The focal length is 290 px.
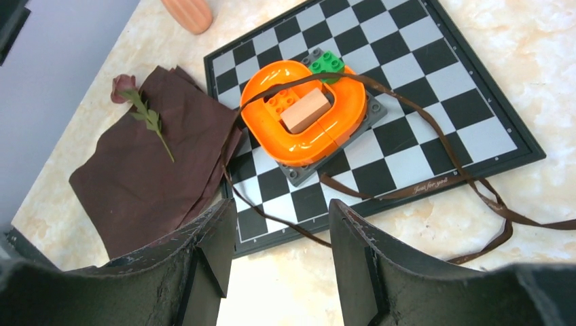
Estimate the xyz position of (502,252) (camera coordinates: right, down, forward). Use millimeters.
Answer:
(186, 76, 252)

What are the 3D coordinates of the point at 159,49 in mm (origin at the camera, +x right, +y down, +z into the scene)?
(-246, -219, 556)

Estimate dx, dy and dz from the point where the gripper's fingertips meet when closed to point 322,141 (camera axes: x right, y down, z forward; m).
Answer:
(0.039, -0.045, 0.155)

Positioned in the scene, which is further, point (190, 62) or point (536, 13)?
point (190, 62)

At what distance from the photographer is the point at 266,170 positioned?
34.9 cm

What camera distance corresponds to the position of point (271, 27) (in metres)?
0.427

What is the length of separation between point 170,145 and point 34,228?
32.4 centimetres

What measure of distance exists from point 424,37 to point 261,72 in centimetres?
19.1

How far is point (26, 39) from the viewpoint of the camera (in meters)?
0.549

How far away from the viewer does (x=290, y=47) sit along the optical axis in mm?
399

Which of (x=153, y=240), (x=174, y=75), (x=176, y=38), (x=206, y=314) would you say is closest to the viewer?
(x=206, y=314)

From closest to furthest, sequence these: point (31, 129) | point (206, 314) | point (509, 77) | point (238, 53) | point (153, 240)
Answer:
point (206, 314), point (509, 77), point (153, 240), point (238, 53), point (31, 129)

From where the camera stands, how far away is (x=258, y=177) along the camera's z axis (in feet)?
1.149

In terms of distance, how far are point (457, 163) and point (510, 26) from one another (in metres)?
0.176

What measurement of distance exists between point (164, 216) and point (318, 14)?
34.7 centimetres

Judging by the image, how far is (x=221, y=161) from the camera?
358 mm

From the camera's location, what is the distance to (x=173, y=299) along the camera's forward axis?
0.068 metres

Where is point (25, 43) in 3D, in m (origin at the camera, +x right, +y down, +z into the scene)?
(-0.497, -0.229, 0.549)

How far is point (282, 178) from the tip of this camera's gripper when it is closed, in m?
0.188

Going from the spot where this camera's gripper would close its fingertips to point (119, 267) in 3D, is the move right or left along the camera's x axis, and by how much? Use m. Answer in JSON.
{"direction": "left", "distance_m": 0.034}

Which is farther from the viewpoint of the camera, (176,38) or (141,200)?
(176,38)

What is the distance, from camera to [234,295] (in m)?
0.334

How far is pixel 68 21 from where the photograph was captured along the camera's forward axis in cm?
59.7

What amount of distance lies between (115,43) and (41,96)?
0.184 metres

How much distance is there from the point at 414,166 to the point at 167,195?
1.063 ft

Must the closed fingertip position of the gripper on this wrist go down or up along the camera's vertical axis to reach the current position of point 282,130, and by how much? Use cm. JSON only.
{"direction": "up", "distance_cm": 5.8}
